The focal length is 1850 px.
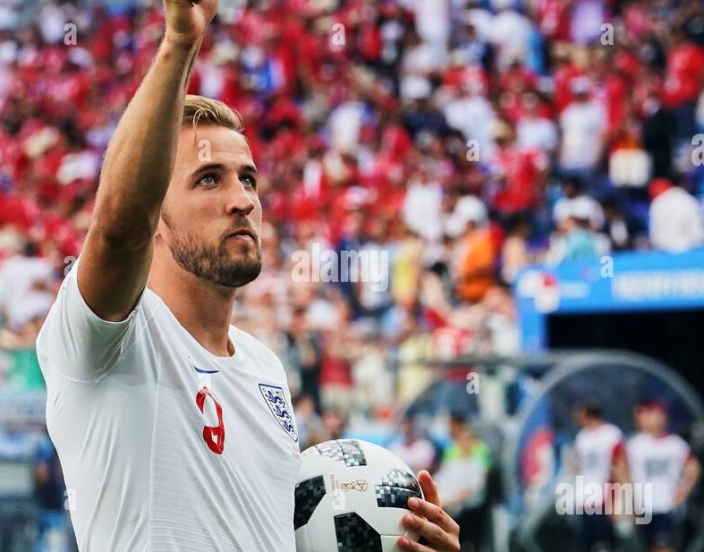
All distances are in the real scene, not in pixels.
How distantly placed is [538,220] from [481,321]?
1579 millimetres

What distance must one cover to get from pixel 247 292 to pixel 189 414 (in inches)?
485

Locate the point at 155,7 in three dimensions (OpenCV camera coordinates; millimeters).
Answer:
(-2334, -3181, 22015)

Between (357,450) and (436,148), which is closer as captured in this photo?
(357,450)

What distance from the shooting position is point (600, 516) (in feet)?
42.6

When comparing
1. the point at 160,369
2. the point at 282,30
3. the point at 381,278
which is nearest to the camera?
the point at 160,369

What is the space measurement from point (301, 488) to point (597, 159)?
483 inches

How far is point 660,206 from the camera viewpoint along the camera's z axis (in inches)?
569

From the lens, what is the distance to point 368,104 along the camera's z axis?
18473mm

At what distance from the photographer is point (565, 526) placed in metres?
13.3

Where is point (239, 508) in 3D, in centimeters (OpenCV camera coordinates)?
(-21, 43, 344)

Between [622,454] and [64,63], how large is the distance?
10753 mm

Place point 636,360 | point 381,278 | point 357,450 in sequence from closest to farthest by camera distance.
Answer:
point 357,450 < point 636,360 < point 381,278

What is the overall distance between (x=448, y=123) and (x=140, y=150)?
14638mm

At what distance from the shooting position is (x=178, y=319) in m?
3.57

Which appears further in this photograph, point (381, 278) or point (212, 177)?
point (381, 278)

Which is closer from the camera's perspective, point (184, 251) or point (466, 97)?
point (184, 251)

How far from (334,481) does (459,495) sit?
980 cm

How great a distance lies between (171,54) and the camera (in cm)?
314

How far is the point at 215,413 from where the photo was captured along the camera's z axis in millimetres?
3467

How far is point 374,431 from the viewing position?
1432 centimetres

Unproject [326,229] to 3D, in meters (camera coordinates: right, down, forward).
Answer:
(-0.24, -0.42, 16.79)

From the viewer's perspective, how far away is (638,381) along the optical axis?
1342cm
